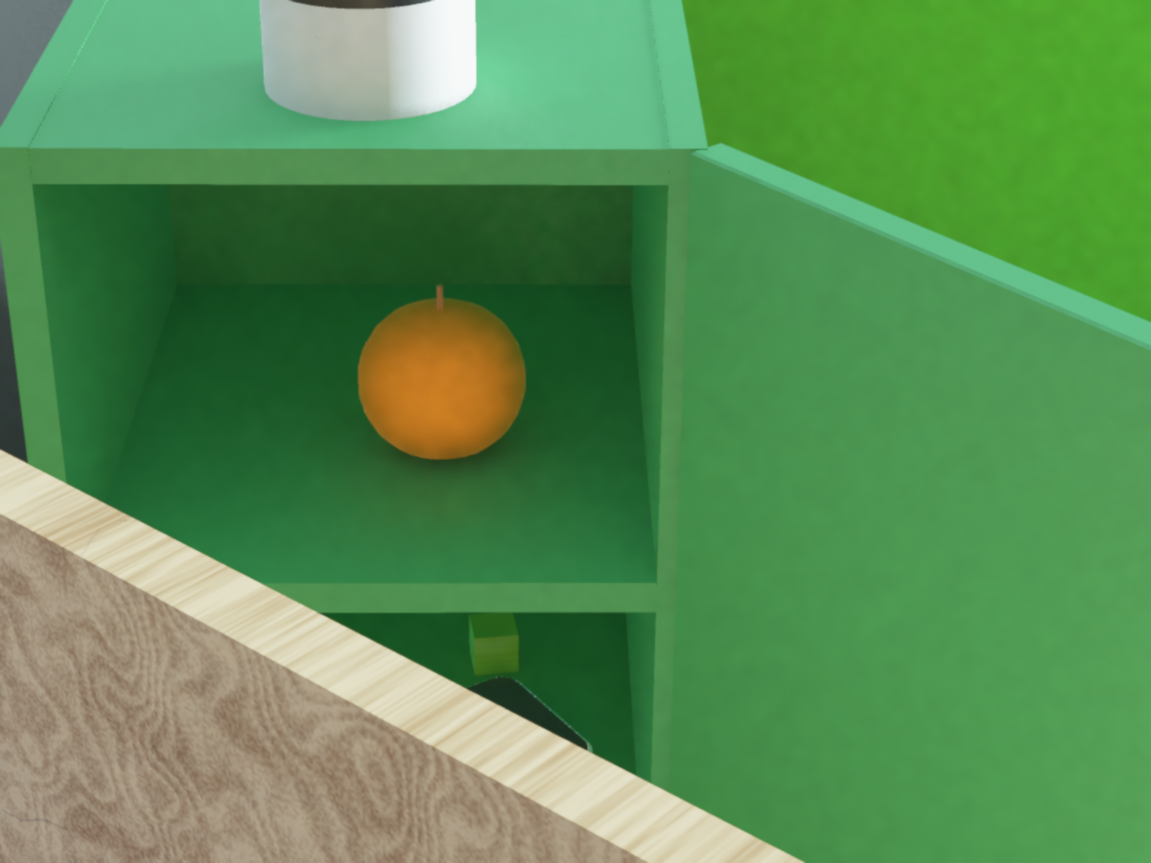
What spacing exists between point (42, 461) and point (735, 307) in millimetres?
256

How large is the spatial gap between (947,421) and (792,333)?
0.225 ft

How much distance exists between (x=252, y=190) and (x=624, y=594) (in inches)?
12.45

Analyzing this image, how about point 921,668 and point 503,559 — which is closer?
point 921,668

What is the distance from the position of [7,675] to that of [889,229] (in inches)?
11.81

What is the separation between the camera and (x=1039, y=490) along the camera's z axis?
688mm

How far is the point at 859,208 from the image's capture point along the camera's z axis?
0.724 metres

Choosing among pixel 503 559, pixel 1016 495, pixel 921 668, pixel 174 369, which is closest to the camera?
pixel 1016 495

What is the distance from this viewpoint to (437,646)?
1.119 meters

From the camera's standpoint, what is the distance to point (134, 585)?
0.536m

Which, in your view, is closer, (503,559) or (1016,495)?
(1016,495)

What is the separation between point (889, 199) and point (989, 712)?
958 millimetres

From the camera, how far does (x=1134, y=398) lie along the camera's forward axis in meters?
0.648

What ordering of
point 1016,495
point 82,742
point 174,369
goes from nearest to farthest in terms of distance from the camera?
point 82,742 < point 1016,495 < point 174,369

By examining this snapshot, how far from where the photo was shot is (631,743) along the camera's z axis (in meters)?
1.051

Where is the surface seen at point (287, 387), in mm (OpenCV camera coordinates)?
(-125, -19, 986)

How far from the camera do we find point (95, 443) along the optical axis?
34.63 inches

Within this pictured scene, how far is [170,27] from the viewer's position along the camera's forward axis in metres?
0.875

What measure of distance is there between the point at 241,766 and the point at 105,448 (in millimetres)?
389

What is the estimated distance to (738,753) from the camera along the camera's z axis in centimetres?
85.0

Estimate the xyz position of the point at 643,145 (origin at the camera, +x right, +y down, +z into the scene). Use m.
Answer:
(0.023, -0.097, 0.771)

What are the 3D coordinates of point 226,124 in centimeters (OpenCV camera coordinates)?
(-12.0, -10.6, 78.5)
